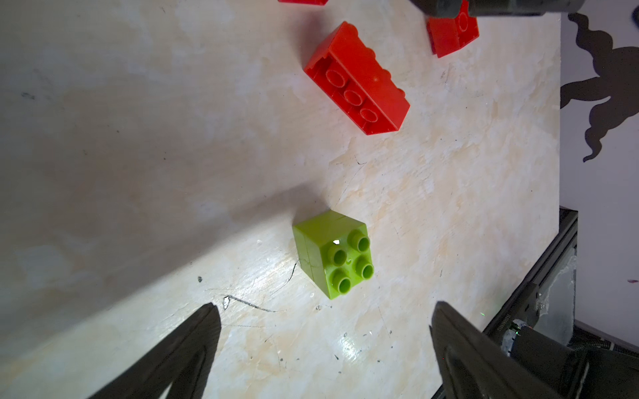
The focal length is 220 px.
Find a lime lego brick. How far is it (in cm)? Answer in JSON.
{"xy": [331, 237], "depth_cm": 12.1}
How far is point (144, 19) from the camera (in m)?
0.102
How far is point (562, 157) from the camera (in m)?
0.438
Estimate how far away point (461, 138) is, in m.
0.234
